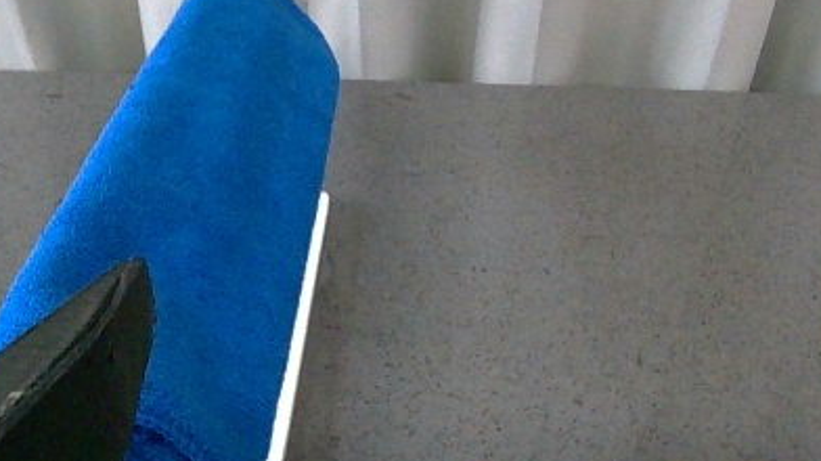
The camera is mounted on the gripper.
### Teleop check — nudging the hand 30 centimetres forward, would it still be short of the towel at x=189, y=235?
no

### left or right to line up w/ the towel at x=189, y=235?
Left, no doubt.

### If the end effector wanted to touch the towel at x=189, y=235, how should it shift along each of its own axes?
The gripper should go 9.0 centimetres left, 12.3 centimetres down and 17.0 centimetres forward.

